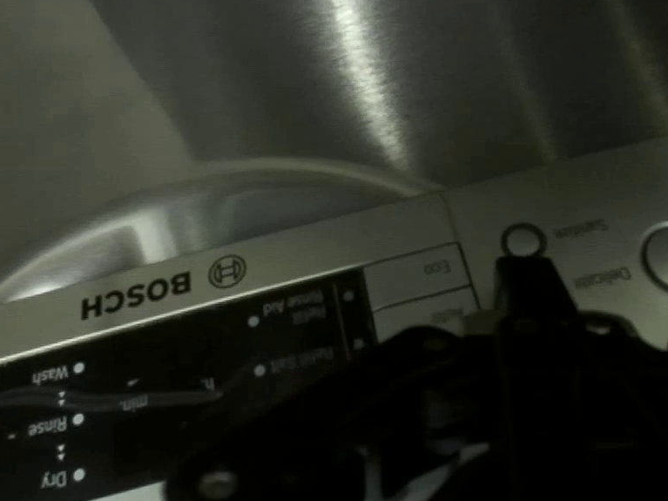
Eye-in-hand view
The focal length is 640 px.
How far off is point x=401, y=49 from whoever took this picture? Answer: 264 millimetres
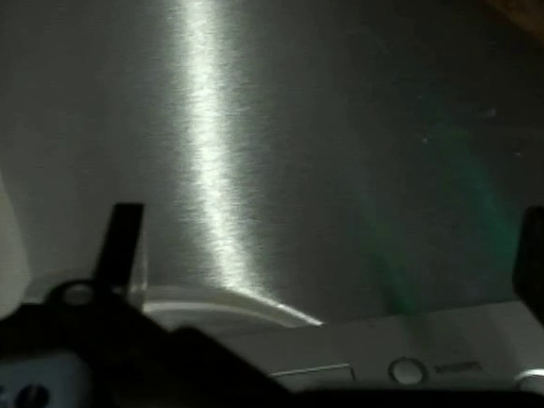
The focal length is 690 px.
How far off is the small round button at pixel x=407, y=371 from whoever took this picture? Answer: 247 millimetres
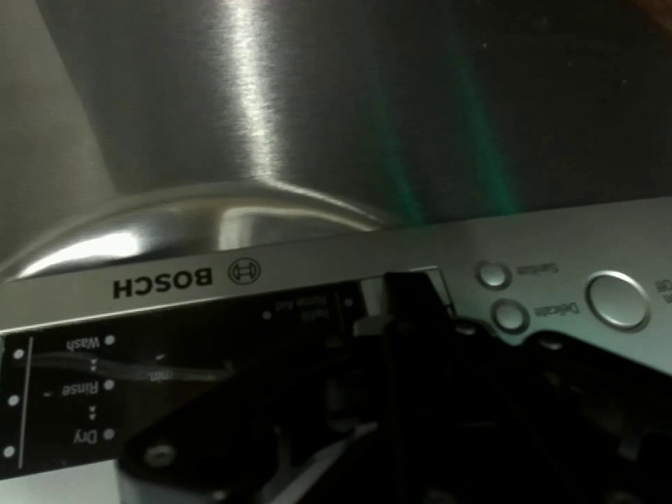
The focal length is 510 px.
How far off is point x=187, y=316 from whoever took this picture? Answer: 170 millimetres
